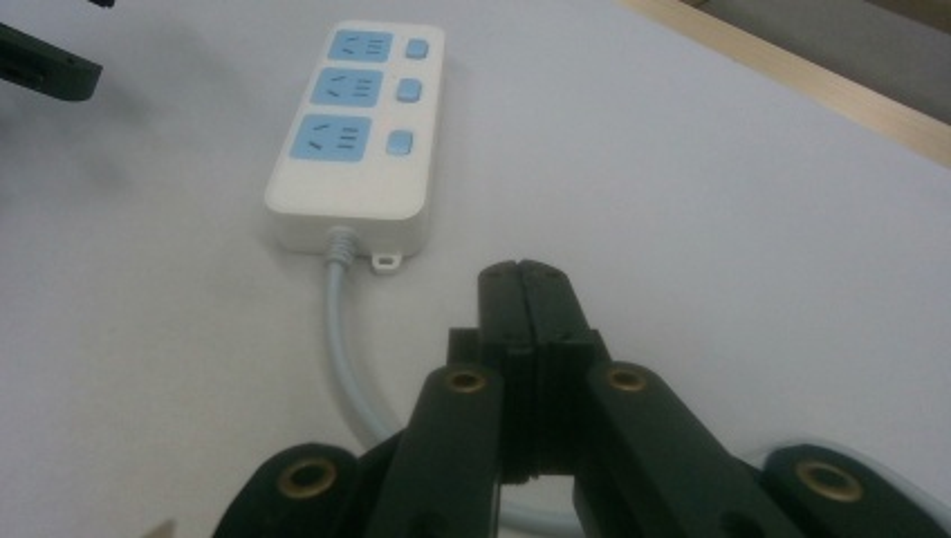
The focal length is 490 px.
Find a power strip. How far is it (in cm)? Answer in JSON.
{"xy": [351, 178], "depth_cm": 22.0}
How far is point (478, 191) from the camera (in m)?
0.26
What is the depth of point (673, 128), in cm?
30.4
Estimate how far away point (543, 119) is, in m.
0.30
